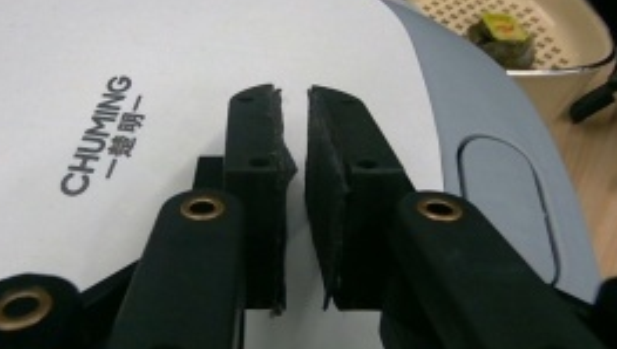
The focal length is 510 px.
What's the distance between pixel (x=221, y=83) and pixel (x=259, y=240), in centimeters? Approximately 5.9 cm.
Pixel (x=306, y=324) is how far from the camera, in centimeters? Approximately 10.1 cm.
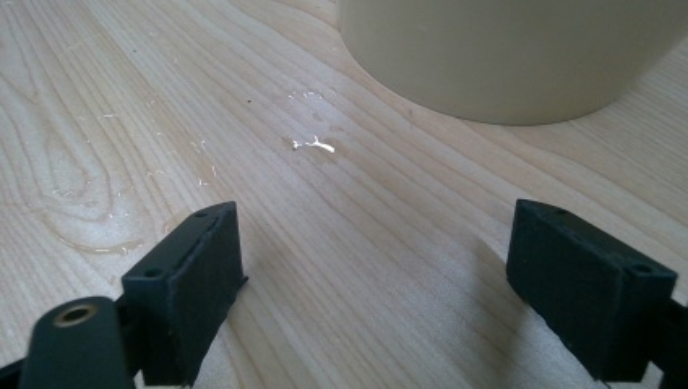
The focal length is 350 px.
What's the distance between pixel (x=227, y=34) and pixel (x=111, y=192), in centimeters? Approximately 8.4 cm.
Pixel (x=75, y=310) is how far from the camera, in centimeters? Approximately 5.4 cm.
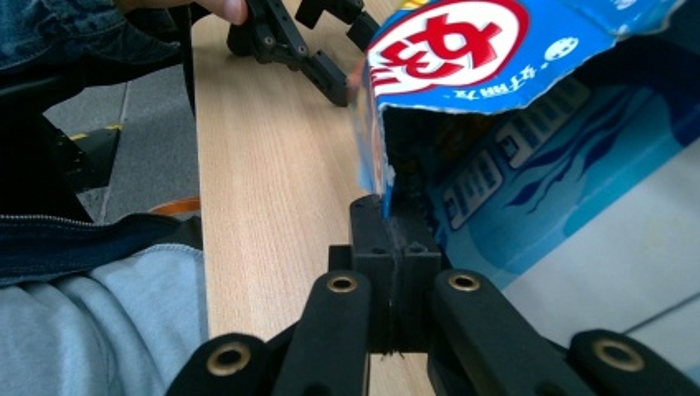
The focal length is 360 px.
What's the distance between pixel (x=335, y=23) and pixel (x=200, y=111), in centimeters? Approximately 15.6 cm.
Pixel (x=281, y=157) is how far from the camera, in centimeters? Approximately 24.3 cm.
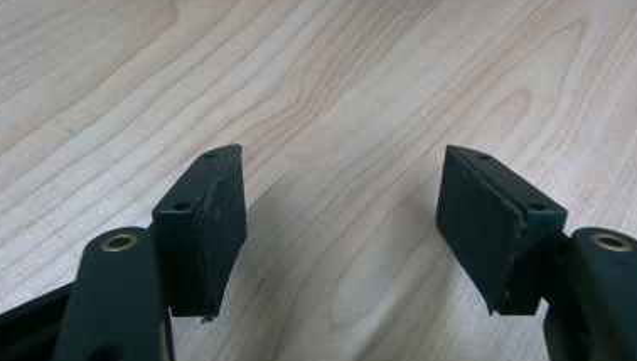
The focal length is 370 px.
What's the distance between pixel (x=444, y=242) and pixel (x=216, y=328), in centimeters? Approximately 6.6 cm.
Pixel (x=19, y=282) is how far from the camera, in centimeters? Approximately 9.8 cm.
